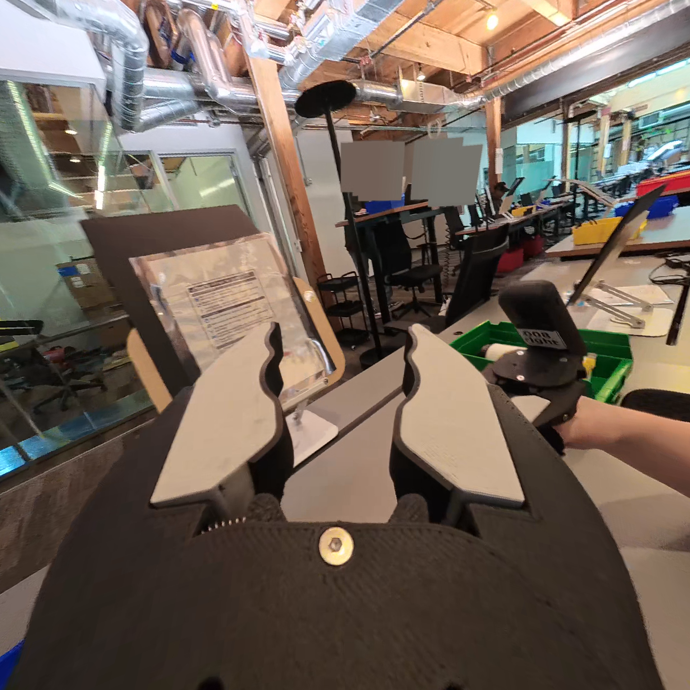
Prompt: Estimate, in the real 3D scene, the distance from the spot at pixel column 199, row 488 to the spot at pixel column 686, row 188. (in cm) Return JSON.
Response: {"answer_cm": 438.6}

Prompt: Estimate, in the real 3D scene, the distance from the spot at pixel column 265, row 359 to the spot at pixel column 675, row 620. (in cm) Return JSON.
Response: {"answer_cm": 45.7}

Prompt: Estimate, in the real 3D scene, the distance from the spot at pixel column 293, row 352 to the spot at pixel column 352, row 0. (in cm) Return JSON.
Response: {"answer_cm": 307.7}

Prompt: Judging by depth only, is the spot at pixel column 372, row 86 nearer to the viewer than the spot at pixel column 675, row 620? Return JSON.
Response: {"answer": false}

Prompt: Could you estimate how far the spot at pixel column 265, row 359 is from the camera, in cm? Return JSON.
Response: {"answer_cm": 10.1}

